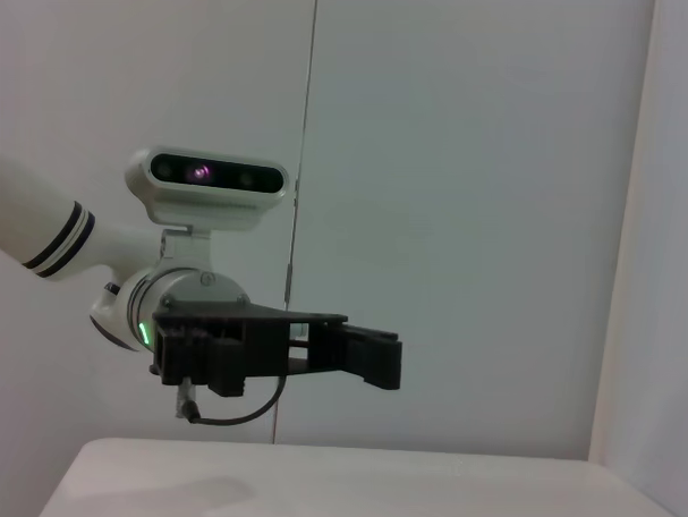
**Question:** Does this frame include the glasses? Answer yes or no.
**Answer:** No.

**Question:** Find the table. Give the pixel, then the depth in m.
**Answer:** (348, 482), 0.658 meters

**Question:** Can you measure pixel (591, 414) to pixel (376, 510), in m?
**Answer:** 0.318

